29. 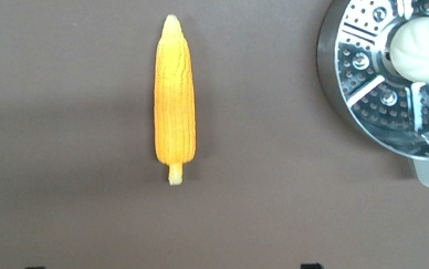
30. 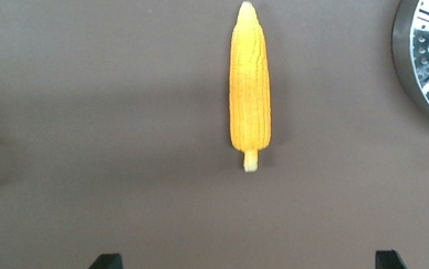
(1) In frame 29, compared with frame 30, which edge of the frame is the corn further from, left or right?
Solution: right
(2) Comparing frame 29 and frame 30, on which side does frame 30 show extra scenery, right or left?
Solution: left
